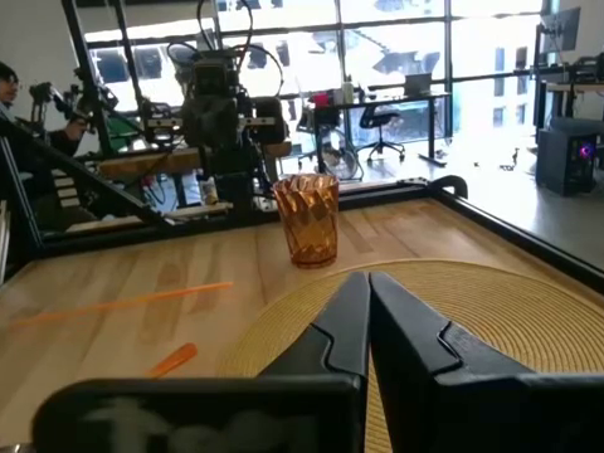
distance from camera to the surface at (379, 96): 14.4 ft.
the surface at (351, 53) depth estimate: 14.2 ft.
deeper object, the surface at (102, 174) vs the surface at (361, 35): The surface at (361, 35).
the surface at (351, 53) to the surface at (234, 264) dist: 13.9 ft.
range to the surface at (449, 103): 14.5 ft.
